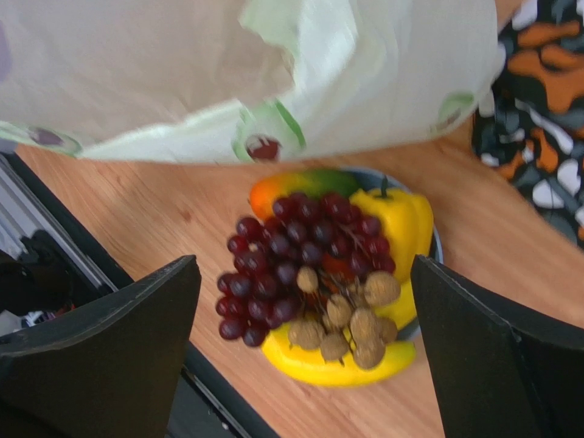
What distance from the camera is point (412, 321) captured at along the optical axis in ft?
1.214

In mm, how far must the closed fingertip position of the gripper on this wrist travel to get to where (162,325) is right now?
57

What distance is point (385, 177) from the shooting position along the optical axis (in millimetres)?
375

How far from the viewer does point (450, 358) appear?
10.7 centimetres

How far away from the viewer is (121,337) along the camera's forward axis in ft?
0.292

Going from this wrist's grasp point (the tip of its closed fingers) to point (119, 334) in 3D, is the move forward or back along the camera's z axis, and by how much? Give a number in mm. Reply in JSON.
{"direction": "back", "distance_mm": 61}

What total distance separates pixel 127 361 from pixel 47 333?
21mm

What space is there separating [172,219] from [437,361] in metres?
0.452

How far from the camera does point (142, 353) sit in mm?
100

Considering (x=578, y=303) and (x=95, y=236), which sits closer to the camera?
(x=578, y=303)

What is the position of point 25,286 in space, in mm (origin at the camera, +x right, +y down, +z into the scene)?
(-318, 80, 476)

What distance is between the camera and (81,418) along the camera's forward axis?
7.5 cm

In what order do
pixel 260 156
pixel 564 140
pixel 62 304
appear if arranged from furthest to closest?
pixel 62 304
pixel 564 140
pixel 260 156

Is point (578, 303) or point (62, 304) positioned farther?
point (62, 304)

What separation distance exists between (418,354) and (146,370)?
34.7 centimetres

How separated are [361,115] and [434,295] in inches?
5.53

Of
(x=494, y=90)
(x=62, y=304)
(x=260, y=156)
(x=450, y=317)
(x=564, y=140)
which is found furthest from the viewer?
(x=62, y=304)

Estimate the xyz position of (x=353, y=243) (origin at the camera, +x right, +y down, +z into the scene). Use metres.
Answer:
(0.052, 0.020, 0.328)

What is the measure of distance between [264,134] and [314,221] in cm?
12.9

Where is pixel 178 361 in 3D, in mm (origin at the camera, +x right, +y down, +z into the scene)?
(-36, 45, 126)

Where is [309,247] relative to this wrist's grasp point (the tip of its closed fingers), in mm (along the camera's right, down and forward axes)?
(10, 7, 173)

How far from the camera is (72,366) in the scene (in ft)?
0.234

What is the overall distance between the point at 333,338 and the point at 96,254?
0.408 meters

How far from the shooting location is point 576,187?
1.089 ft

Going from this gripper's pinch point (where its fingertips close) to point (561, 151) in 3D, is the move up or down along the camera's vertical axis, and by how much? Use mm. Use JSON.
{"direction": "up", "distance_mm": 76}

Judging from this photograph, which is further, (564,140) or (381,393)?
(381,393)

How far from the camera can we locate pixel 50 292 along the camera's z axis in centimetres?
51.3
